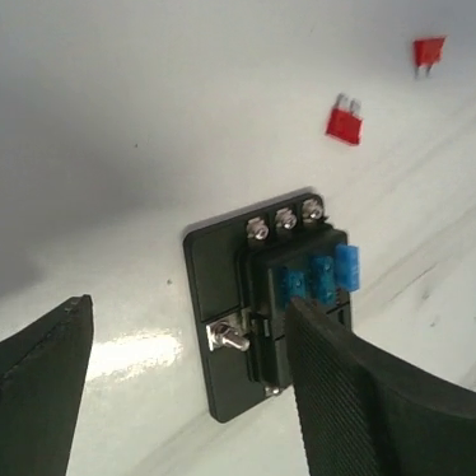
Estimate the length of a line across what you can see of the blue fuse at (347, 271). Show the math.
True size ≈ 1.9 cm
Edge pixels: (347, 245), (347, 290)
Apparent size = 290 − 245 = 45 px
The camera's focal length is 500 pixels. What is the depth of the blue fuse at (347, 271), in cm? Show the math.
Depth = focal length × true size / apparent size = 500 × 1.9 / 45 = 21.1 cm
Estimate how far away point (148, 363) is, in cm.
19.2
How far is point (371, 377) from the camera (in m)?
0.082
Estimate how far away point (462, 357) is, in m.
0.324
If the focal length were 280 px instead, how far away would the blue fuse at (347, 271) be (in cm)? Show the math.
Depth = focal length × true size / apparent size = 280 × 1.9 / 45 = 11.8 cm
